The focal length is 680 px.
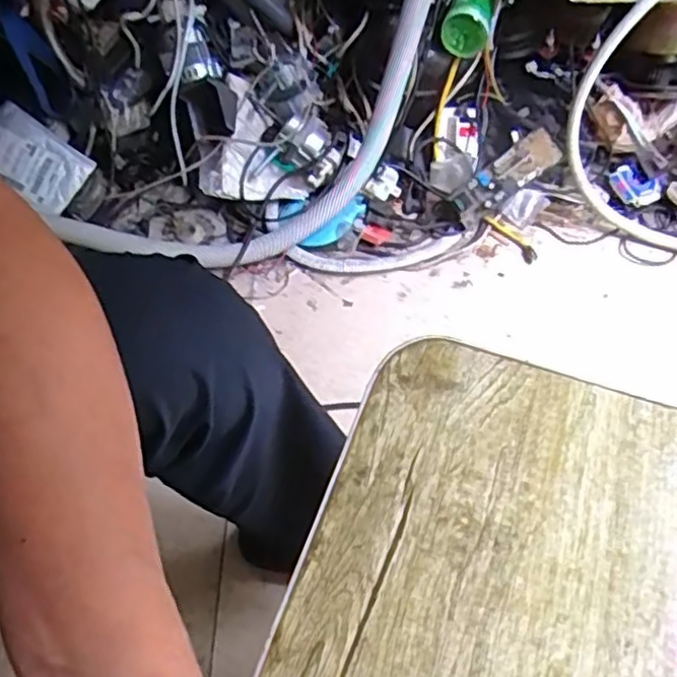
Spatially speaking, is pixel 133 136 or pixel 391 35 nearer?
pixel 391 35

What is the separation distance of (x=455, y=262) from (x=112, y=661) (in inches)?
34.20

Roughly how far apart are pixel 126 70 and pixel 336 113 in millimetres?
330

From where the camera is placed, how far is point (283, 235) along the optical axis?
3.457 feet

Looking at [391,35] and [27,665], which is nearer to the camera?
[27,665]

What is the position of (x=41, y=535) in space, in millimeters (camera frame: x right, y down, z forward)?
(-112, 74, 260)

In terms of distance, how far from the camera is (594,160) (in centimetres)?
106.9

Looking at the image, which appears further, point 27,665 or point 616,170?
point 616,170

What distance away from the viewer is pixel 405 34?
0.976 metres

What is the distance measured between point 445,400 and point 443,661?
0.137m

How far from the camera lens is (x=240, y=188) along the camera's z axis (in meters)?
1.045

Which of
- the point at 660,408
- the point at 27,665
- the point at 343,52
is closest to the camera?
the point at 27,665

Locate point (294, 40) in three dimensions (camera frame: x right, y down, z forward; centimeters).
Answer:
(-6.8, -47.7, 111.6)

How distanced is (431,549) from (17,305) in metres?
0.221

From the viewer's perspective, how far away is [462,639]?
0.310 m

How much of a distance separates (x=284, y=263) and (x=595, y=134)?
1.695ft

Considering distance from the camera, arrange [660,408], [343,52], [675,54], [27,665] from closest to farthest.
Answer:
[27,665] < [660,408] < [675,54] < [343,52]

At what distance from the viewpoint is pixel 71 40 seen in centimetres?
98.7

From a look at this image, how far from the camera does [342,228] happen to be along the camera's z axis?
3.453 feet

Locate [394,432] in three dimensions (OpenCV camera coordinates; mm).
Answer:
(31, 52, 370)

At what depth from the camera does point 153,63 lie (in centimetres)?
105.5

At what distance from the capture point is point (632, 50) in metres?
0.958

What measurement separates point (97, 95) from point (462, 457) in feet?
2.918
